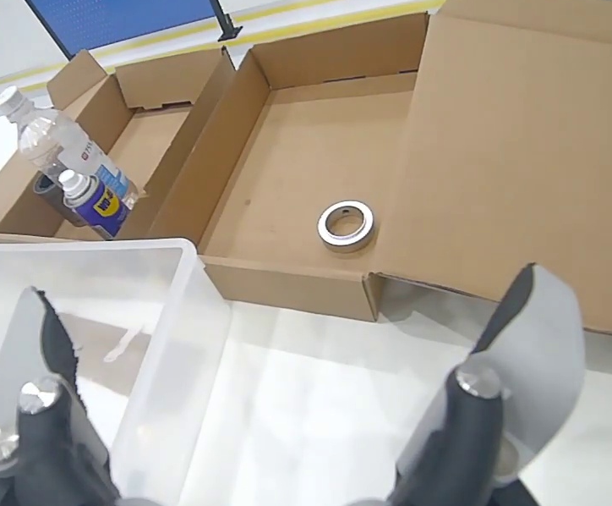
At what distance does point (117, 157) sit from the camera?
58.1 centimetres

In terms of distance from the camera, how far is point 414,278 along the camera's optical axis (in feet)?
0.863

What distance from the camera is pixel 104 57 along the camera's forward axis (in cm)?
307.0

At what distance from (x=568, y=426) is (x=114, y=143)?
2.105 ft

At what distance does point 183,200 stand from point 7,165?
0.513 metres

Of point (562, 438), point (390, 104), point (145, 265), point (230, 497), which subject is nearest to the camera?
point (562, 438)

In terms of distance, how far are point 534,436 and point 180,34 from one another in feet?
10.640

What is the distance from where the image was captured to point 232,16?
2.586m

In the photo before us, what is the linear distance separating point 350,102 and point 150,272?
0.996ft

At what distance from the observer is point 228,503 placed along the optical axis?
277mm

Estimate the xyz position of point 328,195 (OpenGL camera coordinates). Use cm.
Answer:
(2.2, 5.7, -41.5)

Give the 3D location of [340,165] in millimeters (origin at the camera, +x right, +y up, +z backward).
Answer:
(35, 91, -434)

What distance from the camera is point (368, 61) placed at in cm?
48.4

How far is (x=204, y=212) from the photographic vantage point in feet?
1.431

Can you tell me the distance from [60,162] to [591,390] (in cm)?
49.6

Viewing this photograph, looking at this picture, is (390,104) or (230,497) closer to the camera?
(230,497)

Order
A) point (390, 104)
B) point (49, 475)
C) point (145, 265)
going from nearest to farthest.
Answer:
1. point (49, 475)
2. point (145, 265)
3. point (390, 104)

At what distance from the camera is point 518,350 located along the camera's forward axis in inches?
3.52

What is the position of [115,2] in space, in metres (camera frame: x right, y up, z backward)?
(-1.302, 1.733, -2.662)

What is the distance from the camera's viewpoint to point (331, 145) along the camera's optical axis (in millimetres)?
454

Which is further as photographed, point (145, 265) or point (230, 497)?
point (145, 265)

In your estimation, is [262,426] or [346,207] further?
[346,207]

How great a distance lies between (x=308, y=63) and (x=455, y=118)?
235mm
